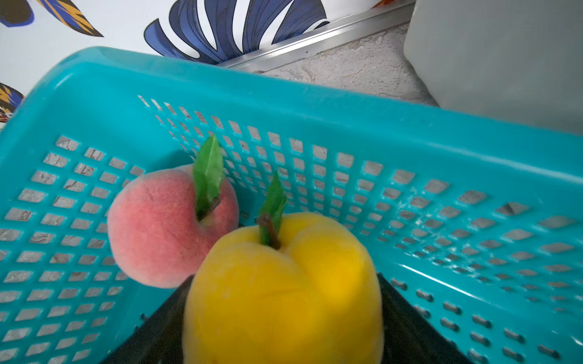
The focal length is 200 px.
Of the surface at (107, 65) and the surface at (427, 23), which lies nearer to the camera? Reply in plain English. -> That's the surface at (107, 65).
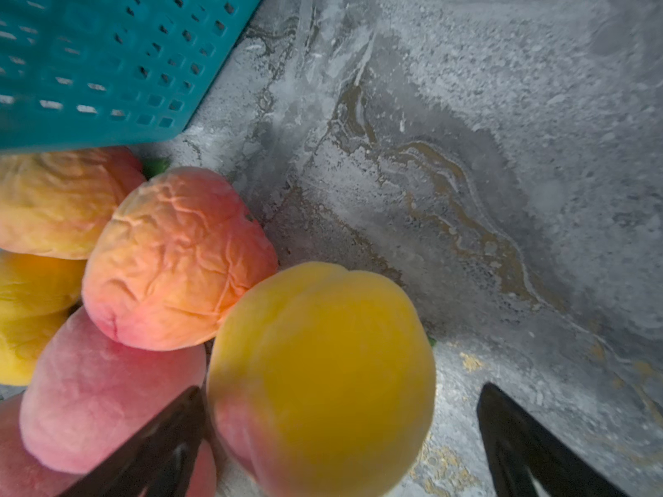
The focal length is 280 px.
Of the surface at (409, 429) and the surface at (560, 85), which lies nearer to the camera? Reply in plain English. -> That's the surface at (409, 429).
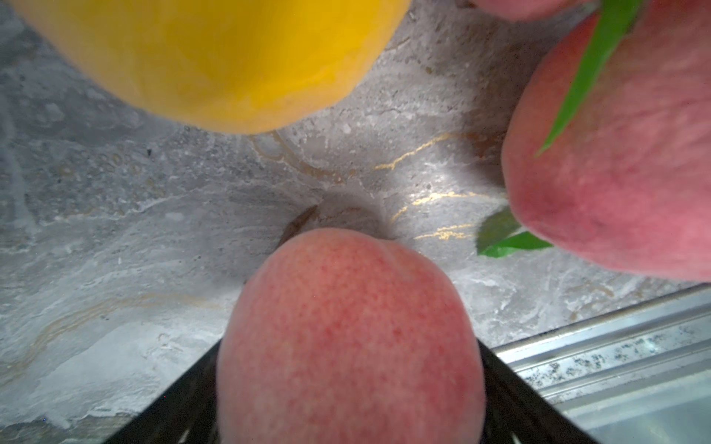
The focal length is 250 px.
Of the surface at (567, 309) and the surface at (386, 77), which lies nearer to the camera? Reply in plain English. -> That's the surface at (386, 77).
